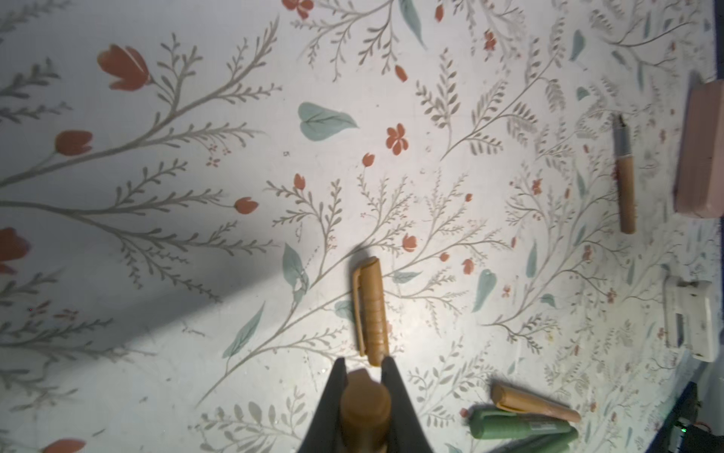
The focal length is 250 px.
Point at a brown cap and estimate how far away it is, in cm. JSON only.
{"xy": [365, 404], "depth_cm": 6.3}
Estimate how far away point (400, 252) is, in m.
0.158
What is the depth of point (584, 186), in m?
0.245
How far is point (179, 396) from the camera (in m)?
0.112
